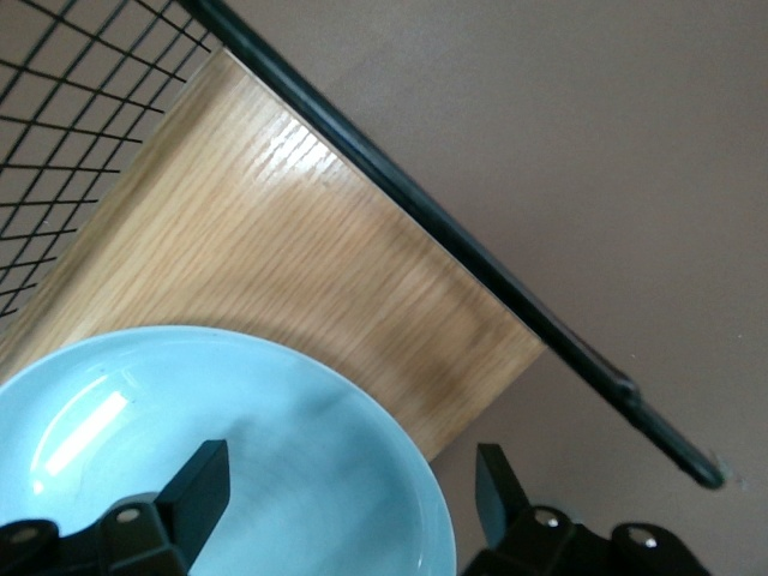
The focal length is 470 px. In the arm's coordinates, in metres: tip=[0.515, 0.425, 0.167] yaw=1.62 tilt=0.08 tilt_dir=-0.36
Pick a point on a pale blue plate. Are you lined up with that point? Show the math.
Pale blue plate: pixel (337, 497)
Where the gripper would land: (358, 445)
Offset right in the image ≈ -0.009 m
Offset up in the image ≈ -0.025 m
Image right, in the arm's axes = (cos(yaw), sin(yaw)) = (cos(1.62), sin(1.62)) = (-0.049, 0.999)
Image up, in the arm's axes = (-sin(yaw), cos(yaw)) = (-0.999, -0.049)
Move = offset right * image right + offset up * image up = -0.009 * (-0.049, 0.999) + (-0.025) * (-0.999, -0.049) = (0.025, -0.008) m
Target = tip + move = (0.515, 0.425) + (0.025, -0.008) = (0.540, 0.417) m
Length of the move = sqrt(0.025^2 + (-0.008)^2) = 0.026 m
Lined up (within 0.02 m)? 0.026 >= 0.02, so no
